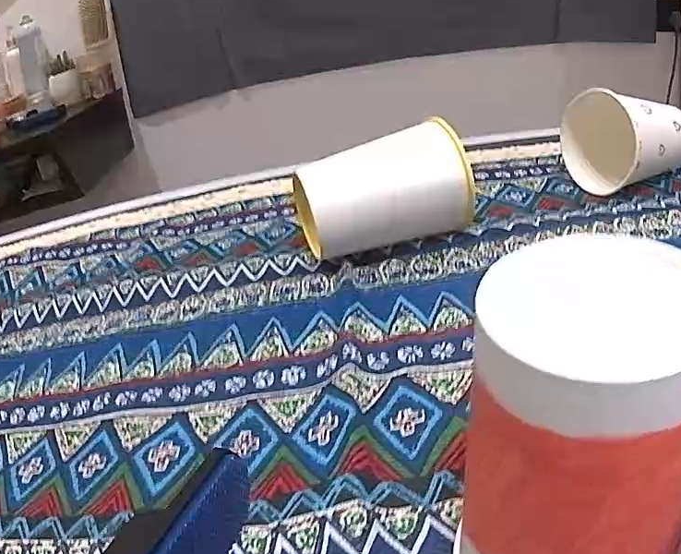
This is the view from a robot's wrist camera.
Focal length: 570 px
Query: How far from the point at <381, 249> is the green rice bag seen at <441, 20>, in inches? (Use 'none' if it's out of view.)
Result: none
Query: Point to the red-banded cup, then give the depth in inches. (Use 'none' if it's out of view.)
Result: <591, 441>, 3.6 inches
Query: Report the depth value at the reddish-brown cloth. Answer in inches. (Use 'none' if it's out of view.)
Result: none
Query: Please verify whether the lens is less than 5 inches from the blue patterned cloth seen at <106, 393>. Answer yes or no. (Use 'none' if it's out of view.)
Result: No.
